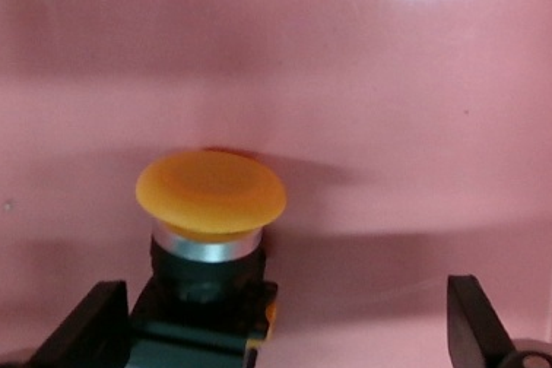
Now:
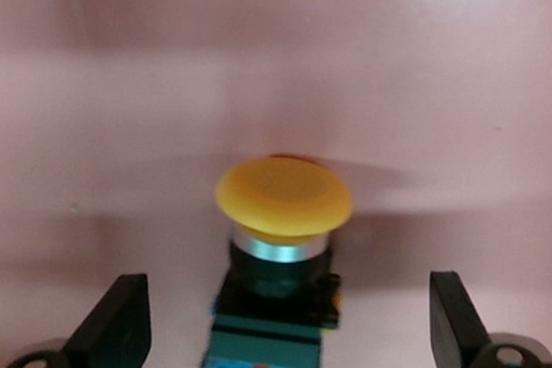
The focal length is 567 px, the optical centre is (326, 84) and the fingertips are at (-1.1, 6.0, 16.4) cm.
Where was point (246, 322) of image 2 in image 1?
[165, 328]
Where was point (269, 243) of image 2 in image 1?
[193, 241]
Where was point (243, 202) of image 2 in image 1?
[166, 196]
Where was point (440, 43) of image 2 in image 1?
[401, 22]
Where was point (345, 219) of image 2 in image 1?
[278, 215]
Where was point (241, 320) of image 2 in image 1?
[160, 326]
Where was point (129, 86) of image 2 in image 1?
[62, 69]
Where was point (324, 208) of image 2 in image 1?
[256, 203]
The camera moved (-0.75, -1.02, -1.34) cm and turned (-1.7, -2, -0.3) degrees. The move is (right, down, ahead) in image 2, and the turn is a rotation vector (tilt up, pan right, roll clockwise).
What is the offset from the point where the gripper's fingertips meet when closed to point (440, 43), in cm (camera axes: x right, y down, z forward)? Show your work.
Same point in image 1: (401, 22)
Lens distortion: small
With the camera's turn undone = (401, 22) rotated by (1.7, 2, 0.3) degrees = (422, 5)
Shift in y = 5 - 43 = -38 px
Pixels from centre = 5 - 84 = -79 px
Depth = (focal length · move down - pixels from centre · move ahead) / shift = (567 · (-1.02) - (-79) · (-1.34)) / (-38) = (-578.34 - 105.86) / (-38) = -684.2 / (-38) = 18.0 cm
Right of the camera = (x - centre x) · depth / focal length = (440 - 326) · 18.0 / 567 = 3.6 cm
Down from the camera = (y - centre y) · depth / focal length = (43 - 84) · 18.0 / 567 = -1.3 cm
Offset = (right, down, depth) - fingertips = (3.6, -1.3, 18.0) - (-1.1, 6.0, 16.4) = (4.7, -7.3, 1.6) cm
Between the fingers? no
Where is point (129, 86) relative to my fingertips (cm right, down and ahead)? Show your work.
Same point in image 1: (62, 69)
Lens distortion: small
With the camera's turn undone = (62, 69) rotated by (1.7, 2, 0.3) degrees = (86, 51)
Shift in x = 86 - 129 = -43 px
Pixels from centre = 86 - 326 = -240 px
Depth = (focal length · move right - pixels from centre · move ahead) / shift = (567 · (-0.75) - (-240) · (-1.34)) / (-43) = (-425.25 - 321.6) / (-43) = -746.85 / (-43) = 17.4 cm
Right of the camera = (x - centre x) · depth / focal length = (129 - 326) · 17.4 / 567 = -6.0 cm
Down from the camera = (y - centre y) · depth / focal length = (86 - 84) · 17.4 / 567 = 0.1 cm
Offset = (right, down, depth) - fingertips = (-6.0, 0.1, 17.4) - (-1.1, 6.0, 16.4) = (-4.9, -5.9, 1.0) cm
Between the fingers? no
